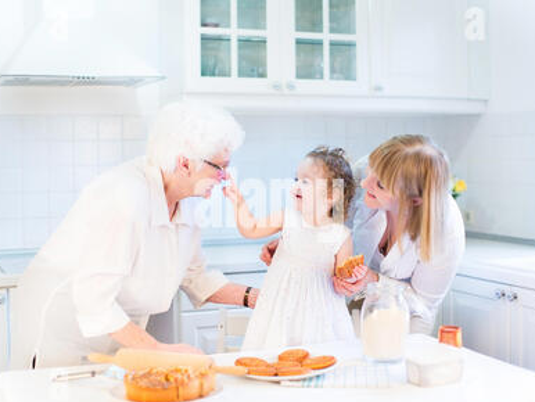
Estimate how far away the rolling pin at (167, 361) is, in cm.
146.4
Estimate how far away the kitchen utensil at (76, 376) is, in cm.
153.1
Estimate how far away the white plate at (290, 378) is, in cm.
150.3
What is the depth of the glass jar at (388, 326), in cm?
159.1
